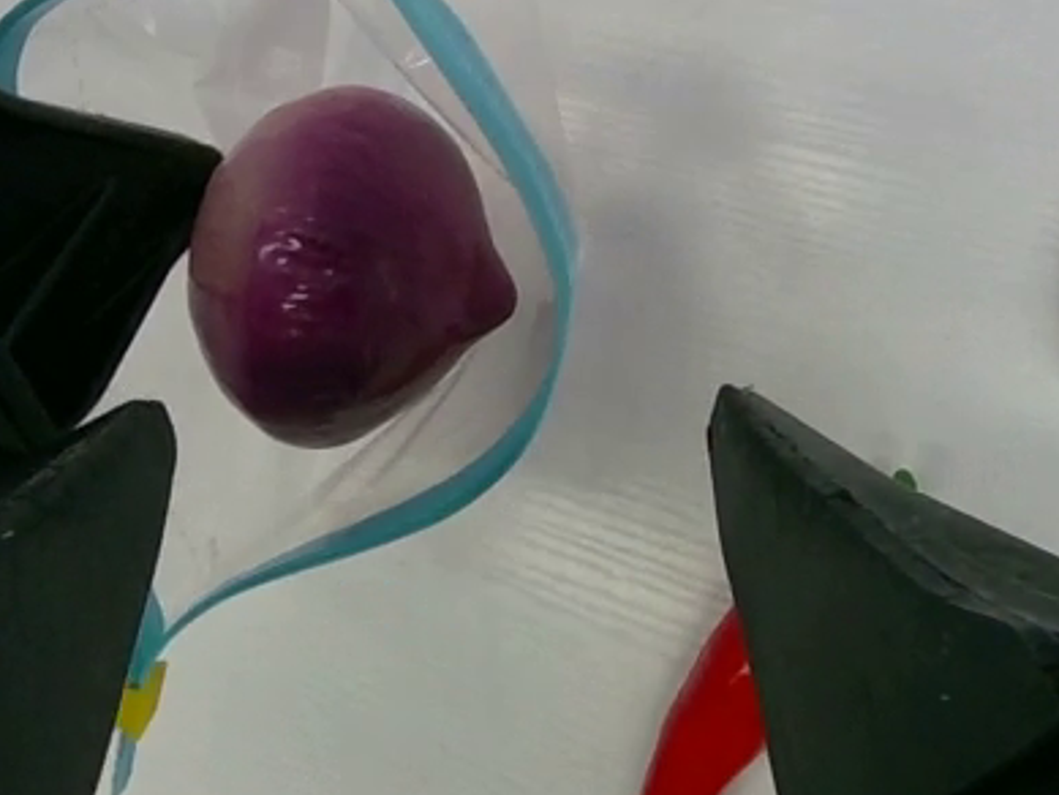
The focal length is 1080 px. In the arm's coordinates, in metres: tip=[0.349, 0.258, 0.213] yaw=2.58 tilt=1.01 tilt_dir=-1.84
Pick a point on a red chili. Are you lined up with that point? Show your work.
Red chili: pixel (709, 739)
Going straight down, the gripper lands at: (724, 389)
Offset right in the image ≈ -0.002 m
Offset up in the image ≈ -0.095 m
Image right, in the arm's axes = (cos(yaw), sin(yaw)) = (cos(2.58), sin(2.58)) = (-0.846, 0.533)
Image up, in the arm's axes = (-sin(yaw), cos(yaw)) = (-0.533, -0.846)
Move = offset right · image right + offset up · image up = -0.002 · (-0.846, 0.533) + (-0.095) · (-0.533, -0.846) = (0.052, 0.079) m
Goal = tip + move = (0.349, 0.258) + (0.052, 0.079) = (0.401, 0.337) m
Length of the move = √(0.052² + 0.079²) = 0.095 m
Lined up (within 0.02 m)? 0.095 ≥ 0.02, so no
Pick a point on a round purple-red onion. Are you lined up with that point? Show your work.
Round purple-red onion: pixel (347, 273)
Going straight down, the gripper lands at: (724, 389)
Offset right in the image ≈ -0.025 m
Offset up in the image ≈ 0.023 m
Image right, in the arm's axes = (cos(yaw), sin(yaw)) = (cos(2.58), sin(2.58)) = (-0.846, 0.533)
Image up, in the arm's axes = (-sin(yaw), cos(yaw)) = (-0.533, -0.846)
Move = offset right · image right + offset up · image up = -0.025 · (-0.846, 0.533) + 0.023 · (-0.533, -0.846) = (0.009, -0.033) m
Goal = tip + move = (0.349, 0.258) + (0.009, -0.033) = (0.358, 0.225) m
Length of the move = √(0.009² + (-0.033)²) = 0.034 m
Lined up (within 0.02 m)? 0.034 ≥ 0.02, so no
